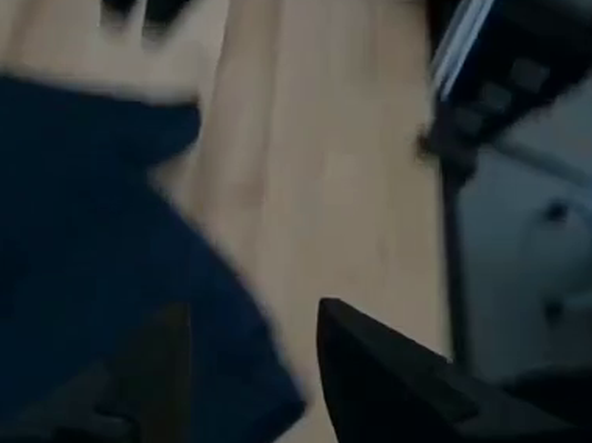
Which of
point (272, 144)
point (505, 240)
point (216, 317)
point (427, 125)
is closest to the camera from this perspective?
point (216, 317)

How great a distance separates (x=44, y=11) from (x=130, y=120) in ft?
0.328

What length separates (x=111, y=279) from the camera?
0.927 ft

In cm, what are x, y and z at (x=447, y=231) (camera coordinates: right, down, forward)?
(11.8, 0.8, 42.3)

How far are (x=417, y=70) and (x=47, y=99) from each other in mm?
328

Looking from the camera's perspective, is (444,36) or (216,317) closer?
(216,317)

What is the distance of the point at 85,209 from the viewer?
11.41 inches

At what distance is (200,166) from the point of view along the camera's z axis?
13.38 inches

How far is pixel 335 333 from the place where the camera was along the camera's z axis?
9.4 centimetres

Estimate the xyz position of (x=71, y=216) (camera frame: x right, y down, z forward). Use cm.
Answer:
(-13.4, -0.3, 28.5)

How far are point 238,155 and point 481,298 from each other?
145.8 centimetres

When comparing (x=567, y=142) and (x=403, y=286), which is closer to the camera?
(x=403, y=286)

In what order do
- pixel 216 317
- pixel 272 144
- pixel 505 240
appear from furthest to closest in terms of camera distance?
pixel 505 240 → pixel 272 144 → pixel 216 317

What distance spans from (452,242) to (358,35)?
0.202m

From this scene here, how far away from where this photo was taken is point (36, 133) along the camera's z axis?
0.294 meters

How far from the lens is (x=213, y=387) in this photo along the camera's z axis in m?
0.283

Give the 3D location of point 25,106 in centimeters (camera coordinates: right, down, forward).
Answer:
(-16.9, -7.2, 29.7)

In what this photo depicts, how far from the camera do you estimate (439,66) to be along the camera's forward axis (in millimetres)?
492

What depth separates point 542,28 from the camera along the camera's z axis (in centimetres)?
57.5

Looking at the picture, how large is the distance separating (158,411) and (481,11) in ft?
1.629

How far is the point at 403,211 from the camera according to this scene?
16.13 inches

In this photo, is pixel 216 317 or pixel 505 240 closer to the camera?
pixel 216 317

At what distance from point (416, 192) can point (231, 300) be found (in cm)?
19.0
